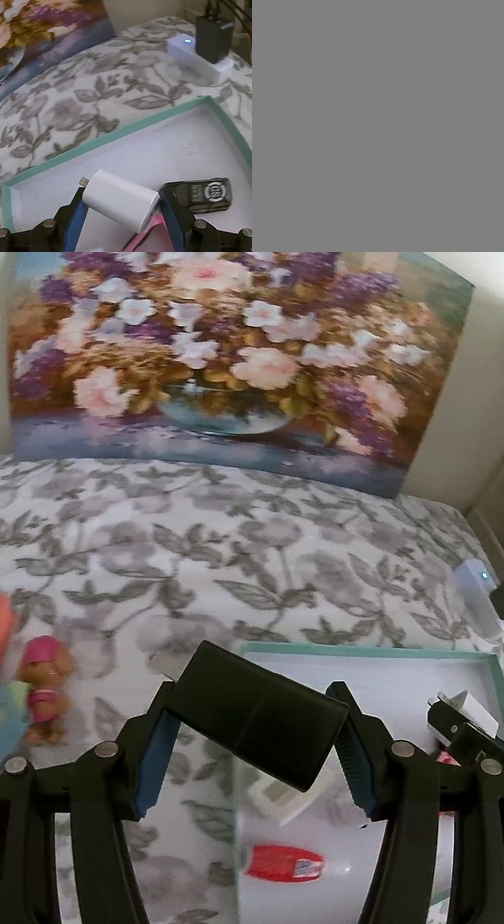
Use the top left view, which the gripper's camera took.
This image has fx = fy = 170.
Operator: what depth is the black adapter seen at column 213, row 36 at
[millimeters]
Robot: I'd estimate 178mm.
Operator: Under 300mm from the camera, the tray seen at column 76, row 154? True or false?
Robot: true
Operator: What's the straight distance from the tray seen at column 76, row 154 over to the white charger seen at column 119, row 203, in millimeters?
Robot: My estimate is 109mm.
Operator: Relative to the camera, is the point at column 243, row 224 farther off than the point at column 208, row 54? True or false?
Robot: false
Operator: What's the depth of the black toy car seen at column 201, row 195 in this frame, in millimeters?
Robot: It's about 123mm away.
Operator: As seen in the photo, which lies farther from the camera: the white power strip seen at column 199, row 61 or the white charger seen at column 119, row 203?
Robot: I think the white power strip.
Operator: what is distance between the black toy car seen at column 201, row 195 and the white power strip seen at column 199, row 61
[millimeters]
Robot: My estimate is 195mm.
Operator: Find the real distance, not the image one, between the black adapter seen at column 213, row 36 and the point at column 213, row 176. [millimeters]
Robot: Looks like 175mm.
